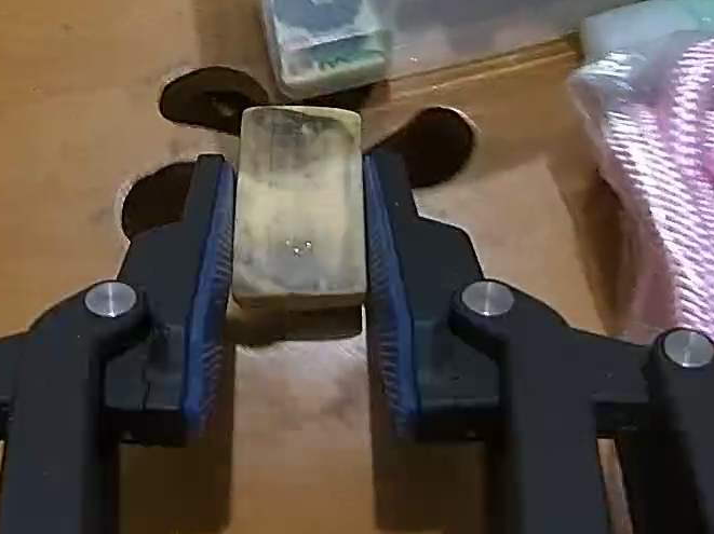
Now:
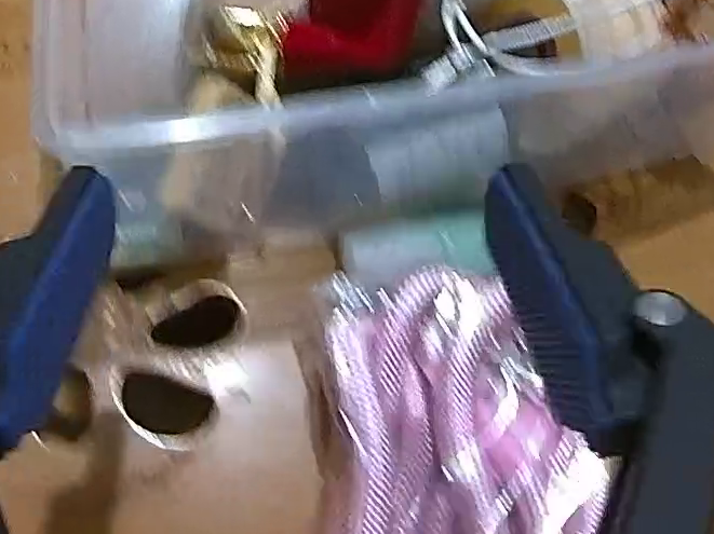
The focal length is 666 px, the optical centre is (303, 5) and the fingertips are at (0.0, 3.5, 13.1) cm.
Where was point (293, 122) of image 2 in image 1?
out of view
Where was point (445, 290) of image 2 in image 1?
out of view
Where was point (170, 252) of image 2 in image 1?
[372, 56]
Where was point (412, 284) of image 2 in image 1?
[691, 44]
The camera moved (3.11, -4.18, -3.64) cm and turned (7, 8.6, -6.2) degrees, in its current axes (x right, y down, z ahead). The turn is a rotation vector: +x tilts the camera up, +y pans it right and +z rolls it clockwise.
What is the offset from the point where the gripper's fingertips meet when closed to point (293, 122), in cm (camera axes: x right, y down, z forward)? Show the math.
Same point in image 1: out of view, so can't triangulate
Depth by eye ≈ 14.5 cm
Right of the camera = (x − centre x) × depth ÷ focal length = (293 − 303) × 14.5 ÷ 666 = -0.2 cm
Down from the camera = (y − centre y) × depth ÷ focal length = (122 − 5) × 14.5 ÷ 666 = 2.5 cm
From the fingertips = (right, down, depth) − fingertips = (-0.2, 2.5, 14.5) − (0.0, 3.5, 13.1) = (-0.2, -1.0, 1.4) cm
Between the fingers? no
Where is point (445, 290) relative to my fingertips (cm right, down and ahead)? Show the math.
Same point in image 1: out of view, so can't triangulate
Depth by eye ≈ 16.8 cm
Right of the camera ≈ 3.9 cm
Down from the camera ≈ 7.9 cm
From the fingertips = (right, down, depth) − fingertips = (3.9, 7.9, 16.8) − (0.0, 3.5, 13.1) = (3.9, 4.4, 3.7) cm
Between the fingers? no
